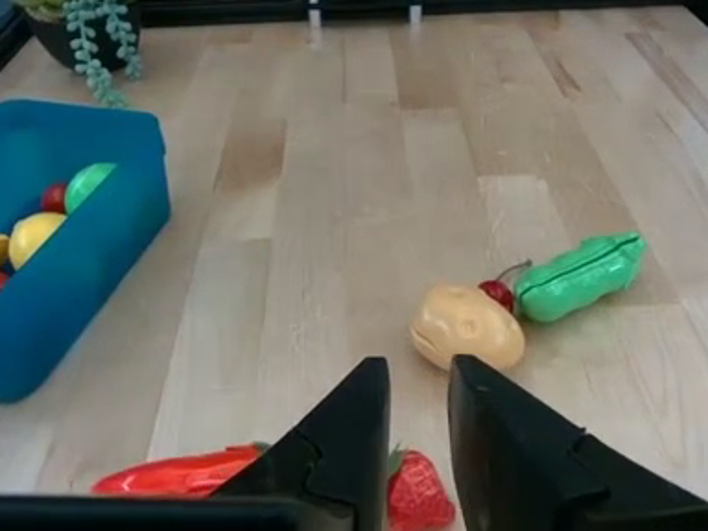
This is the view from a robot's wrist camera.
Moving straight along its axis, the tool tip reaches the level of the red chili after 9.9 centimetres.
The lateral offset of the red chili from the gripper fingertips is 8.3 centimetres to the left.
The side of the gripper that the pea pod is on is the right.
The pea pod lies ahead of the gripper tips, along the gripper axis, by 20.1 centimetres.
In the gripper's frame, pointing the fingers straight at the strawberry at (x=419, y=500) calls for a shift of 1.1 centimetres to the right and 10.5 centimetres down.
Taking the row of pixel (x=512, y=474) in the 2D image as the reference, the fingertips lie above it.
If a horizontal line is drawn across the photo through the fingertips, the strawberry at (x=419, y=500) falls below it.
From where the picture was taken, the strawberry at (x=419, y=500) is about 23.3 centimetres away.
